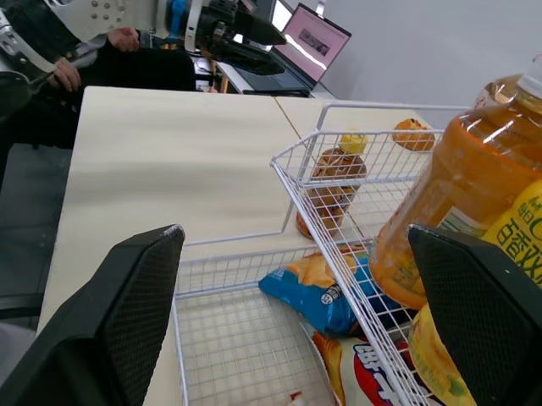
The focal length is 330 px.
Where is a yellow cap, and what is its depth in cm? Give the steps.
Location: (352, 144)
Edges: (339, 143), (365, 145)
Size in the image = √((365 - 339)² + (145 - 143)²) = 26 px
Real size ≈ 2.8 cm
Distance = focal length · real size / size in the image = 330 · 2.8 / 26 = 35.5 cm
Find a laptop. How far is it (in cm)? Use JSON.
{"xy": [317, 40], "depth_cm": 113.5}
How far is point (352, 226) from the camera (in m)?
0.477
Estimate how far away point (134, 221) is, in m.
0.405
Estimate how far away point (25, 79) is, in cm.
33.9
